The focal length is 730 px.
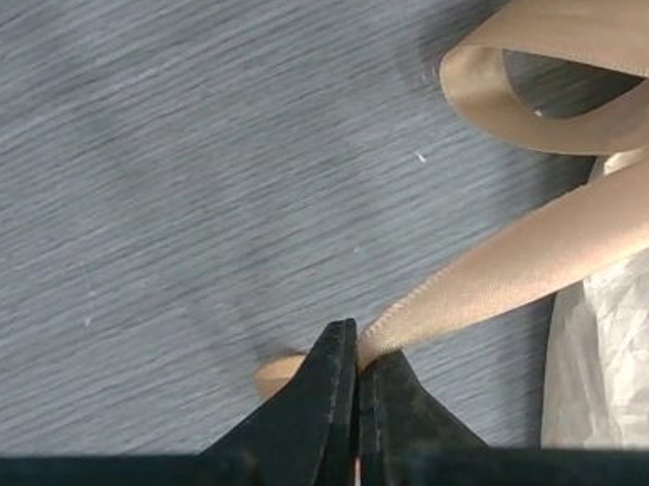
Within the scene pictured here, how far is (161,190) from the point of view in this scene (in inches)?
7.91

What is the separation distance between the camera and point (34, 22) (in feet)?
0.597

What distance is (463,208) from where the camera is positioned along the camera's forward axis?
0.680 ft

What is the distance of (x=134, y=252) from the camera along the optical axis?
8.18 inches

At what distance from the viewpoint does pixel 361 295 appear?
0.217 metres

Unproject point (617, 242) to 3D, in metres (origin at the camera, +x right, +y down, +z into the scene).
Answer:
(0.052, 0.000, 0.124)

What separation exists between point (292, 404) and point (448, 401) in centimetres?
14.5

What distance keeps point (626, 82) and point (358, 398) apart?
0.441 feet

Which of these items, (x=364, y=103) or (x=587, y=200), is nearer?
(x=587, y=200)

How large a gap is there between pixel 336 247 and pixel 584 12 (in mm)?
93

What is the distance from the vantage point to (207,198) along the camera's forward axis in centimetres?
20.3

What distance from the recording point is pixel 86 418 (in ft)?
0.753

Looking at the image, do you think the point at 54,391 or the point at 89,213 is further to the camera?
the point at 54,391

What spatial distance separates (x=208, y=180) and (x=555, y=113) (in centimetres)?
9.7

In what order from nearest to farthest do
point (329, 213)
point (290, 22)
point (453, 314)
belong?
1. point (453, 314)
2. point (290, 22)
3. point (329, 213)

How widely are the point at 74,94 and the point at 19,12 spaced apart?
2.3cm

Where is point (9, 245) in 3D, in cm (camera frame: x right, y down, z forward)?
(-8.7, 0.1, 20.5)

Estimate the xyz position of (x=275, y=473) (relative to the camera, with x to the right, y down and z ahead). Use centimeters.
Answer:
(-0.5, 2.4, 7.6)

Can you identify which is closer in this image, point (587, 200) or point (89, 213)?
point (587, 200)

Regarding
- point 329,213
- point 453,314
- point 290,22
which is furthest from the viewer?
point 329,213

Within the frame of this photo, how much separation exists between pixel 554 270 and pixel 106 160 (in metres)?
0.125

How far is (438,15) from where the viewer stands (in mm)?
186

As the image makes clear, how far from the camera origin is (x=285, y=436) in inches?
3.43
